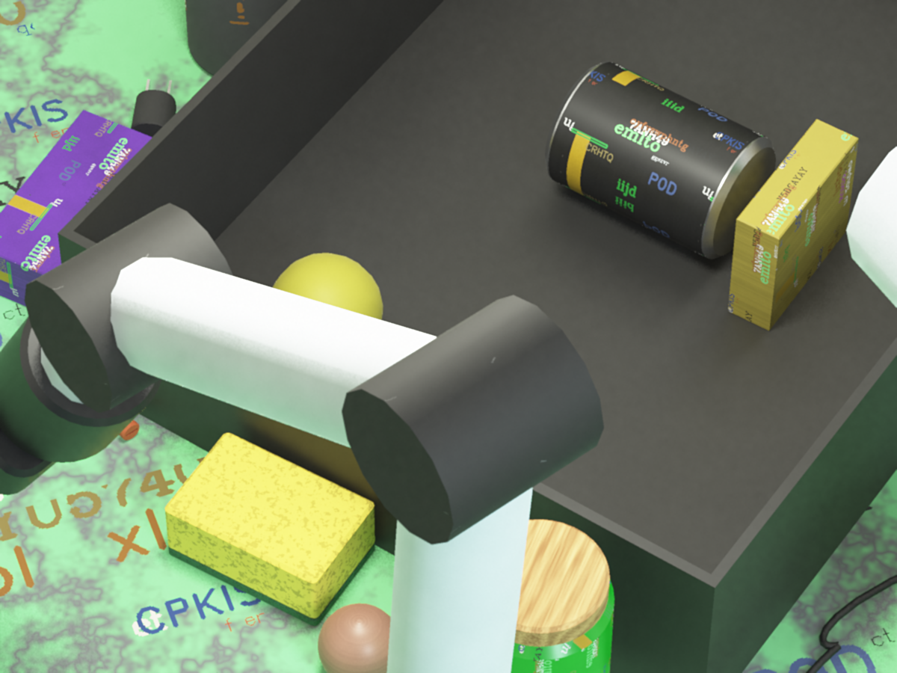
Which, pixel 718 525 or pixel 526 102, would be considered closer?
pixel 718 525

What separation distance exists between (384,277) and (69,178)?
0.602 ft

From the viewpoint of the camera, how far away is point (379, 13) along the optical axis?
7.060 ft

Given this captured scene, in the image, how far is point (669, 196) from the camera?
2051 millimetres

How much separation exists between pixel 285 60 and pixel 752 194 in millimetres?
268

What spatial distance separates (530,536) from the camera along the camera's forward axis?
1795 mm

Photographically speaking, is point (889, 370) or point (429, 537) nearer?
point (429, 537)

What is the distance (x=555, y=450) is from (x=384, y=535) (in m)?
0.629

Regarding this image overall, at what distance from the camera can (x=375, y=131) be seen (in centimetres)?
215.4

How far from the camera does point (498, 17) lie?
7.257 feet

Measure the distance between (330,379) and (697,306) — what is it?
70.1 centimetres

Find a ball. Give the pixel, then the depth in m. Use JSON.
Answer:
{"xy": [355, 640], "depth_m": 1.884}

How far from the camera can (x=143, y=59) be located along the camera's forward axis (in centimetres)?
219.4

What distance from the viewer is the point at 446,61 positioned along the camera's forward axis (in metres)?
2.189

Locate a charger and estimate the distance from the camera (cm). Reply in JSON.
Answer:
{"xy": [153, 110], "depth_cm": 213.4}

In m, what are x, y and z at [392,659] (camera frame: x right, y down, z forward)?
(-0.022, 0.126, 1.471)

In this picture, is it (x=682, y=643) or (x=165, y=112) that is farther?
(x=165, y=112)

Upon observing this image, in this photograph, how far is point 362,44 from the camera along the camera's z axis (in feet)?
7.056

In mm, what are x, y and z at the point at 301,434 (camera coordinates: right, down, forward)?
(-76, 50, 1939)
